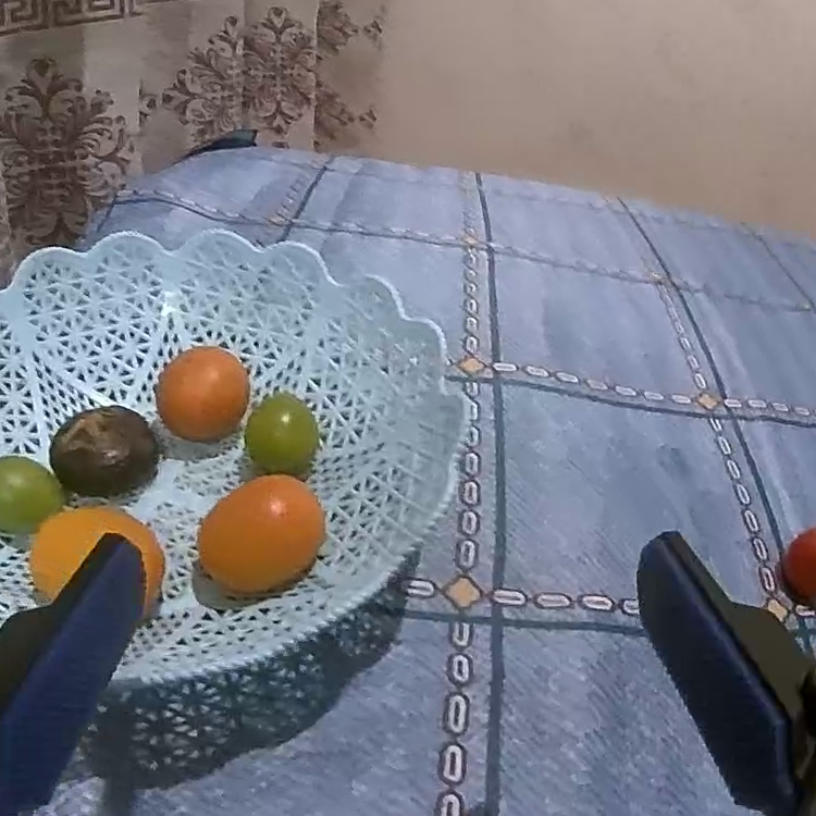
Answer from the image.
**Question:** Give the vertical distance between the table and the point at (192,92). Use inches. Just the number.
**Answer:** 1.0

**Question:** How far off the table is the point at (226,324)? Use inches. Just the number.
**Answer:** 0.8

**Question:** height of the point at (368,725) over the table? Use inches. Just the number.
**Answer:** 0.0

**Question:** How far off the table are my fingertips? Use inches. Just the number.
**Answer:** 3.4

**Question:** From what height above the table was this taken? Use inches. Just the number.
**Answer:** 7.5

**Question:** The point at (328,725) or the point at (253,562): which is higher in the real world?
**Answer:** point at (253,562)

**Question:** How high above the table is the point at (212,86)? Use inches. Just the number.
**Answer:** 1.2

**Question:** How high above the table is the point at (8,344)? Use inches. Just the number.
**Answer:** 1.1

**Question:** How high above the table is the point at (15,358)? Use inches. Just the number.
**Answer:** 0.9

